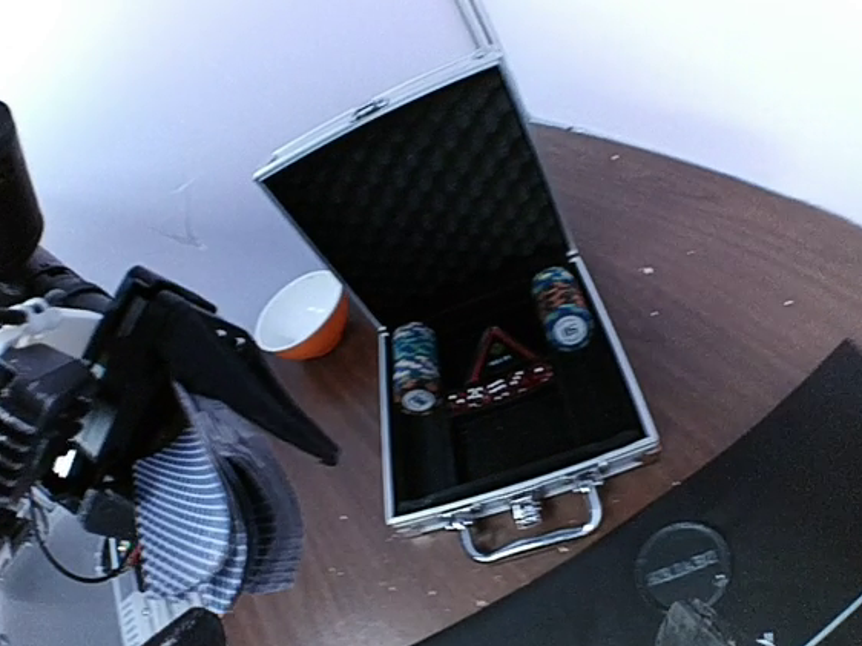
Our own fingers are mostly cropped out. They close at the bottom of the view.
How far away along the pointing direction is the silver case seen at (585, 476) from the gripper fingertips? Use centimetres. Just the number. 21.9
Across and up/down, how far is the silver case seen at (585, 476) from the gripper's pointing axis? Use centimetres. right by 10.0, down by 11.7
